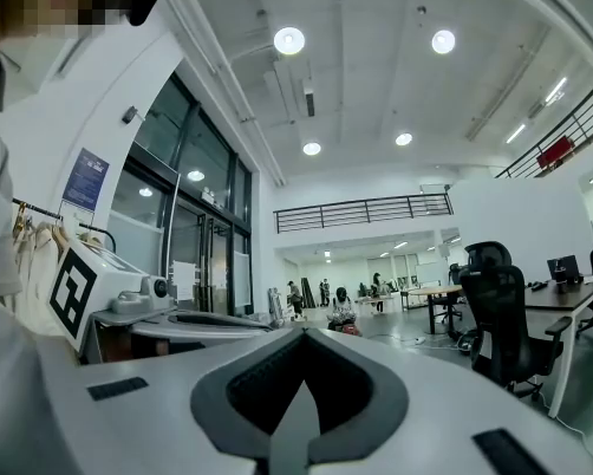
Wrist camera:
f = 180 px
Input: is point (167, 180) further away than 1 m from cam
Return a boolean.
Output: true
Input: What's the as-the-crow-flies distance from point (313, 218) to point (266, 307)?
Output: 3.25 m
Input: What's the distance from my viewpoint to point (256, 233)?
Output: 4.85 m
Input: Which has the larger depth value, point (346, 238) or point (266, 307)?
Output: point (346, 238)
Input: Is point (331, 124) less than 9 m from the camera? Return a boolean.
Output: true
